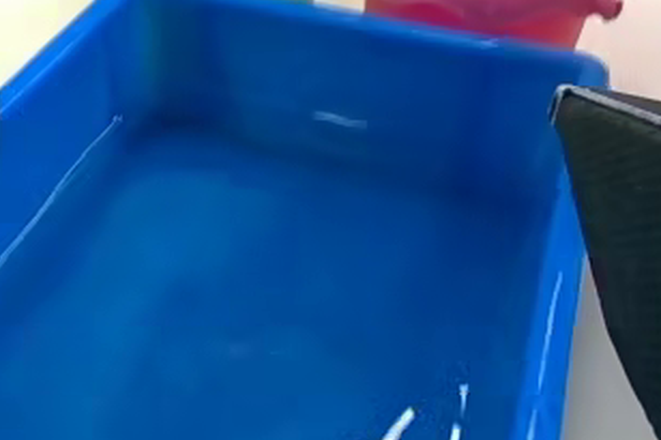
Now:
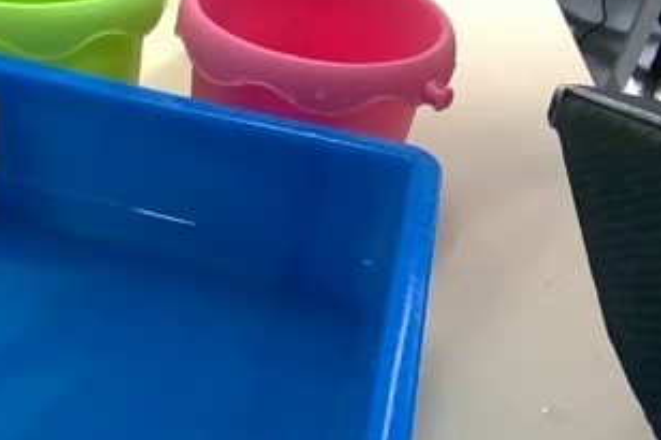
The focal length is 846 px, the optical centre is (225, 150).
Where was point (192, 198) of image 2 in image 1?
[368, 106]
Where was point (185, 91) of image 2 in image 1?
[360, 7]
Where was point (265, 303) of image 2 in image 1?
[436, 202]
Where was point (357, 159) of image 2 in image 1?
[525, 67]
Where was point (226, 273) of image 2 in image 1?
[399, 175]
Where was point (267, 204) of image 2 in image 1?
[438, 111]
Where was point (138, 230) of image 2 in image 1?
[318, 137]
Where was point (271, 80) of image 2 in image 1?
out of view
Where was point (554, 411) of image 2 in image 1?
out of view
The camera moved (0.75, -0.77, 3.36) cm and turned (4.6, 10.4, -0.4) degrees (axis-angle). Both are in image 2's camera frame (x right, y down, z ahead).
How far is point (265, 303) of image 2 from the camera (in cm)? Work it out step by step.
Match in image 1: (436, 202)
Lens distortion: small
With the camera's turn undone = (436, 202) rotated by (-4.6, -10.4, 0.4) degrees = (279, 269)
Disparity in y = 269 - 303 = -34 px
Pixels from centre = 269 - 150 = 119 px
Depth = (focal length * move down - pixels from centre * move ahead) / disparity = (846 * (-0.77) - 119 * 3.36) / (-34) = (-651.42 - 399.84) / (-34) = -1051.26 / (-34) = 30.9 cm
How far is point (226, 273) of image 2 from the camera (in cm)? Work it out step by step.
Match in image 1: (399, 175)
Lens distortion: small
With the camera's turn undone = (399, 175) rotated by (-4.6, -10.4, 0.4) degrees = (243, 243)
Disparity in y = 243 - 273 = -30 px
Pixels from centre = 243 - 150 = 93 px
Depth = (focal length * move down - pixels from centre * move ahead) / disparity = (846 * (-0.77) - 93 * 3.36) / (-30) = (-651.42 - 312.48) / (-30) = -963.9 / (-30) = 32.1 cm
